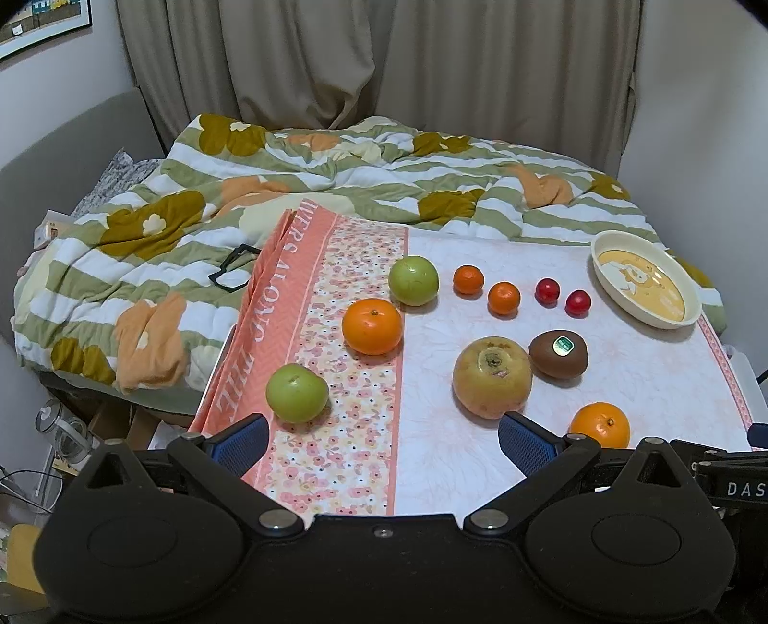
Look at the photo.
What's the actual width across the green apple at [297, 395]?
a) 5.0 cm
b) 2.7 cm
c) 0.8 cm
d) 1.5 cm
a)
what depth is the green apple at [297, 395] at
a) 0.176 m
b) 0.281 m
b)
